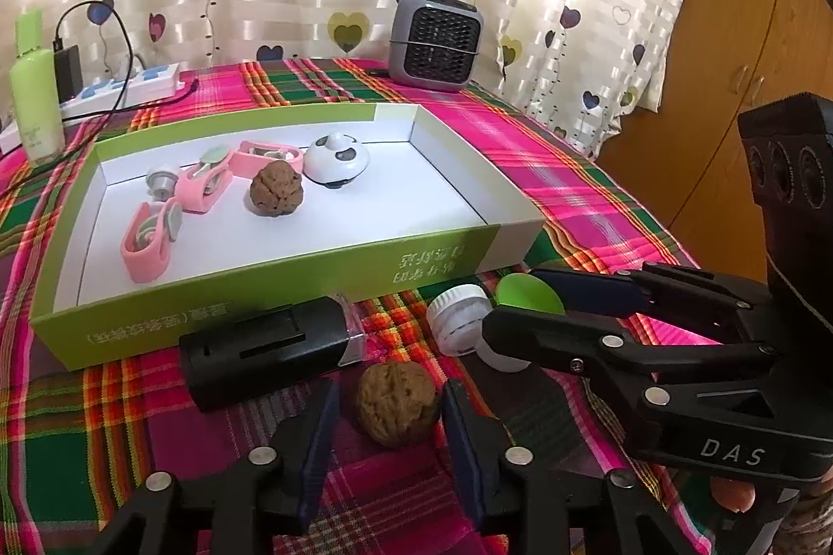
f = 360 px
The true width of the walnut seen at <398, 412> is 2.7 cm.
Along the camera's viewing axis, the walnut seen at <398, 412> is 10.8 cm out.
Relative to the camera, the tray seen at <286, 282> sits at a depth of 12.5 cm.
